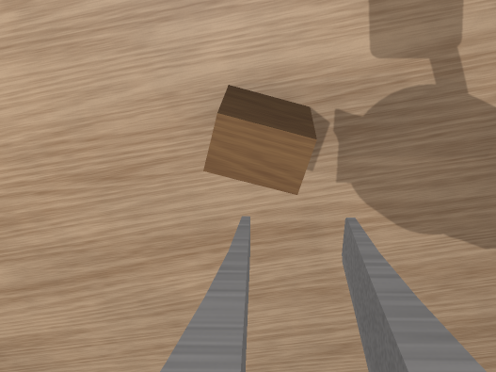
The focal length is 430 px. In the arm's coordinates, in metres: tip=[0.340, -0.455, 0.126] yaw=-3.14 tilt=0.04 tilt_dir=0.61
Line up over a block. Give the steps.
Block: pixel (262, 140)
Where the gripper would land: (285, 66)
Offset right in the picture: about -0.014 m
Offset up in the picture: about -0.031 m
Picture right, in the arm's axes = (cos(yaw), sin(yaw)) = (cos(-3.14), sin(-3.14)) = (-1.000, -0.002)
Picture up, in the arm's axes = (-sin(yaw), cos(yaw)) = (0.002, -1.000)
Move = offset right * picture right + offset up * picture up = -0.014 * (-1.000, -0.002) + (-0.031) * (0.002, -1.000) = (0.014, 0.031) m
New position = tip + move = (0.340, -0.455) + (0.014, 0.031) = (0.354, -0.424) m
Distance to move = sqrt(0.014^2 + 0.031^2) = 0.034 m
Lined up already (within 0.02 m)? 0.034 >= 0.02, so no
